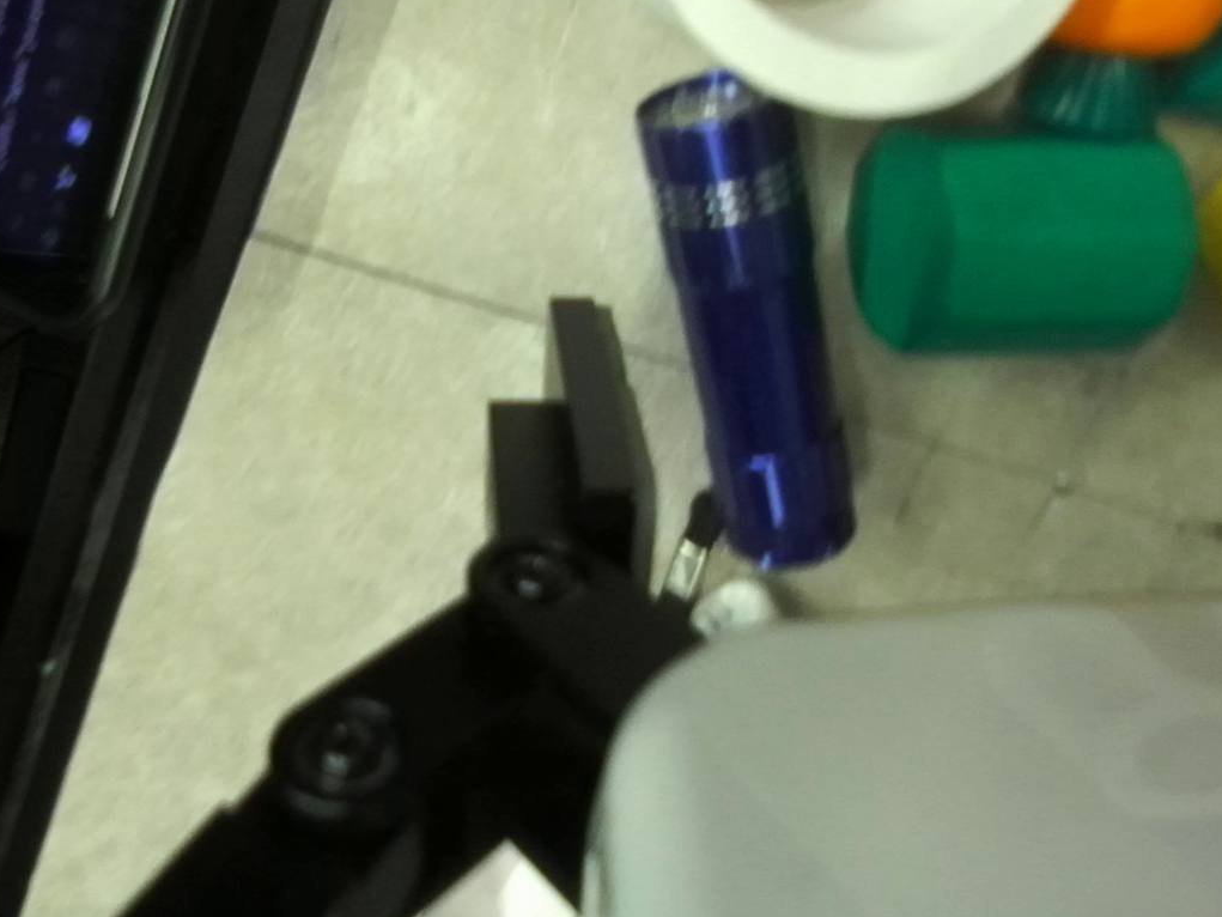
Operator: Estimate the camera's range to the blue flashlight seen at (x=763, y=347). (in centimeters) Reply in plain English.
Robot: Estimated at 21.5 centimeters.
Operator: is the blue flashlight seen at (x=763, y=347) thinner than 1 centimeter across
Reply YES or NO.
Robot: NO.
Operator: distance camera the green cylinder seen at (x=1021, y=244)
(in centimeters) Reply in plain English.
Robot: 19.6 centimeters.
